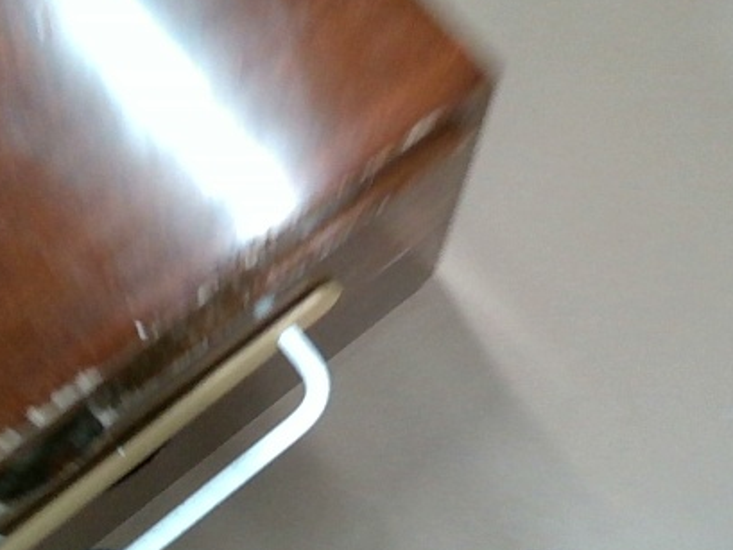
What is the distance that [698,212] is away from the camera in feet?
1.333

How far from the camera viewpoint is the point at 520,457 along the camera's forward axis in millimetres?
367

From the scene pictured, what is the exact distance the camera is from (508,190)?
41.1cm

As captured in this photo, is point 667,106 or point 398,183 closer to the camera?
point 398,183

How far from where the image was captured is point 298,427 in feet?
0.715

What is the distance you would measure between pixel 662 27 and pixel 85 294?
1.312 ft

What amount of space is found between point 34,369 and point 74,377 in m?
0.010

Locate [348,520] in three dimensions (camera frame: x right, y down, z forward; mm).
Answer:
(-9, 130, 359)

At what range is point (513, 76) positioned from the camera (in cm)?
43.3

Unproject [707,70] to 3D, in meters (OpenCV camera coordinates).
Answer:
(0.208, -0.124, 0.433)

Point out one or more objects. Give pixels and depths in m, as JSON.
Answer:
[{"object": "drawer", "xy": [110, 468], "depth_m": 0.209}]

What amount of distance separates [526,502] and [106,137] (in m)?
0.279

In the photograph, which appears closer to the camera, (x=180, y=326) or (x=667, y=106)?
(x=180, y=326)

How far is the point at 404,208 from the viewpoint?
0.740 ft

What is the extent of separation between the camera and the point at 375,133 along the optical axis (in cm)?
19.0

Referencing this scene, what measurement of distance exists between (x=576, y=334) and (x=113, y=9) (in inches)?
11.22

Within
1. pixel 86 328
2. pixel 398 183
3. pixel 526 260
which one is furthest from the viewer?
pixel 526 260

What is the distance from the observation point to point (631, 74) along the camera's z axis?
1.418 feet
